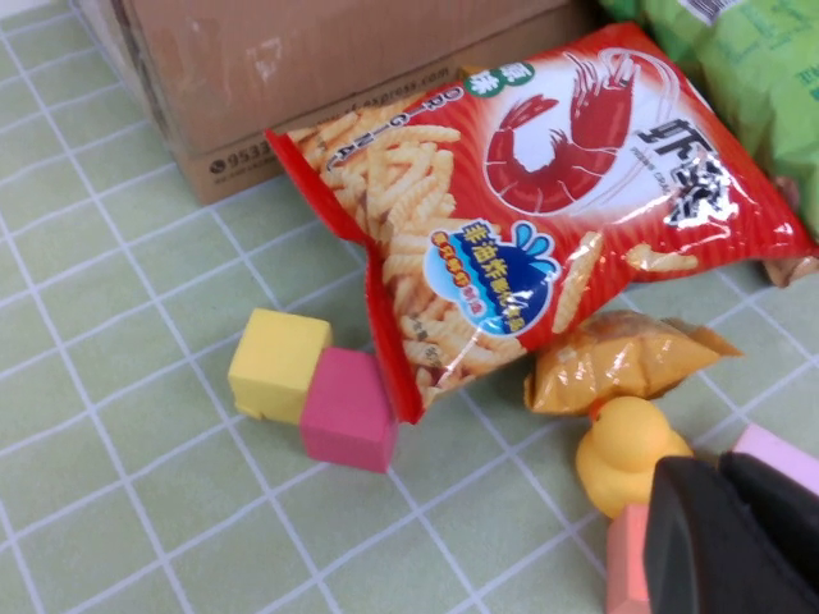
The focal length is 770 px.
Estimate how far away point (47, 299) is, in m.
0.396
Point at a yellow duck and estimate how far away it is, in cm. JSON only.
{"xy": [630, 435], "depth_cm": 31.3}
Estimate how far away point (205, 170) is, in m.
0.404
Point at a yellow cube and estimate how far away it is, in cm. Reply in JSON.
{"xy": [279, 348], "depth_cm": 33.4}
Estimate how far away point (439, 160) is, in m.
0.344
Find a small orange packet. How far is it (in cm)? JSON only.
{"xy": [621, 352], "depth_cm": 32.8}
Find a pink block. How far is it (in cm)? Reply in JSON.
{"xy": [348, 425], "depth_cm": 31.4}
